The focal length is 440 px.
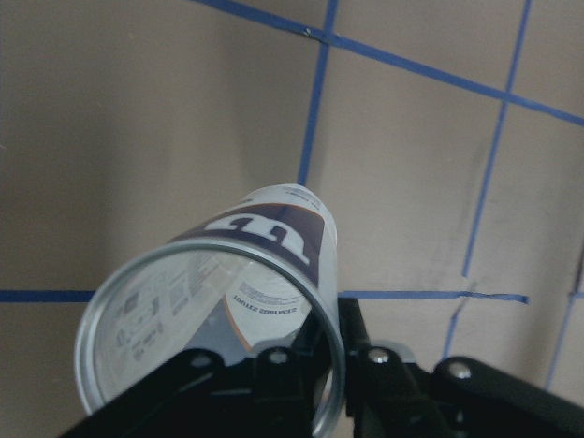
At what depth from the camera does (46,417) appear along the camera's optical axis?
0.365 metres

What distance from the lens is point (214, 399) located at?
105mm

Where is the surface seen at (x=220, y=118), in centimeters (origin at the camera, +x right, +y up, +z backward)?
(-5.9, 8.3, -36.1)

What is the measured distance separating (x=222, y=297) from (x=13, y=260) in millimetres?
199

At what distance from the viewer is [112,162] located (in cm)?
33.4

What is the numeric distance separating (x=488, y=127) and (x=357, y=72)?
19.4 cm

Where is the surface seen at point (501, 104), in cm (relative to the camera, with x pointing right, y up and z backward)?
(24.2, 13.3, -50.2)

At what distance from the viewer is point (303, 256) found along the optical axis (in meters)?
0.154

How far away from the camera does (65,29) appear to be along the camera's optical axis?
29.6 cm

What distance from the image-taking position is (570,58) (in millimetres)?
536

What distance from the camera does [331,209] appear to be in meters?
0.435

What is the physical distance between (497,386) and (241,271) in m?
0.146

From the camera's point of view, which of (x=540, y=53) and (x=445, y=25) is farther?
(x=540, y=53)

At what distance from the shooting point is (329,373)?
0.137 m

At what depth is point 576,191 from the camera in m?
0.617

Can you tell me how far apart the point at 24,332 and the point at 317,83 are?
0.314 metres

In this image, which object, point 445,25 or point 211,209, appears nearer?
point 211,209

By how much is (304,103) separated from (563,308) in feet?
1.858

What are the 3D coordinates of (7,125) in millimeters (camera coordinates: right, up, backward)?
(-192, 63, -297)

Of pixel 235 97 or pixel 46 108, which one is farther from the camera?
pixel 235 97

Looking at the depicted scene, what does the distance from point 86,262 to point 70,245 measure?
0.018 metres

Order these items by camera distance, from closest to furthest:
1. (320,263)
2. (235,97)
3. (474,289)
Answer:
(320,263) → (235,97) → (474,289)

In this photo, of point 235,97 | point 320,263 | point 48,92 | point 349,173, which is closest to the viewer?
point 320,263
